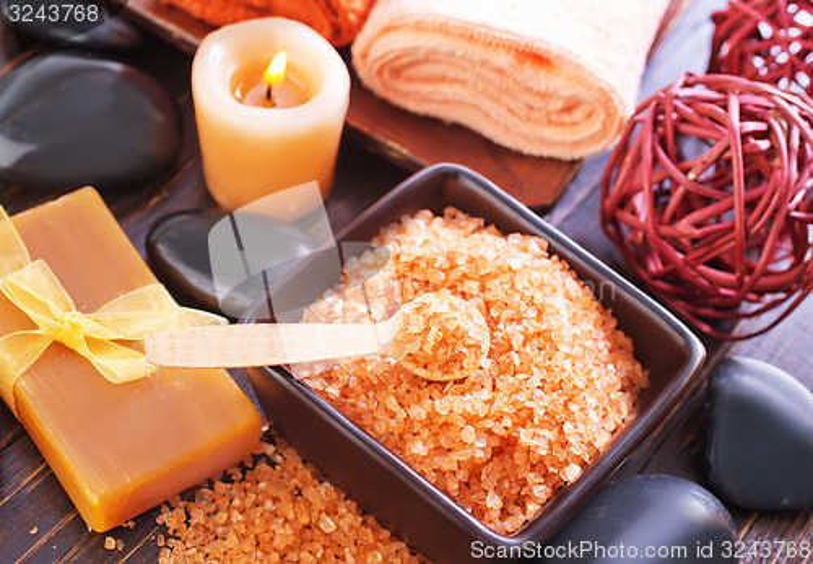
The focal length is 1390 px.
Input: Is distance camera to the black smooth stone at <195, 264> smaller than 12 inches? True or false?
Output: false
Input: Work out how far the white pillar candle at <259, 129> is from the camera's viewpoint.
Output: approx. 17.6 inches
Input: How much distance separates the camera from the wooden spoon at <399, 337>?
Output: approx. 16.1 inches
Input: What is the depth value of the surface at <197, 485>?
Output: approx. 17.1 inches
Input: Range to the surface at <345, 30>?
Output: approx. 19.4 inches
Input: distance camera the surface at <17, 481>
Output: approx. 16.9 inches
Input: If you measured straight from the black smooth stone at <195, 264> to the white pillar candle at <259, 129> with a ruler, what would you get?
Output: approx. 2.0 inches
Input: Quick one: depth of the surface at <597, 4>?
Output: approx. 18.9 inches
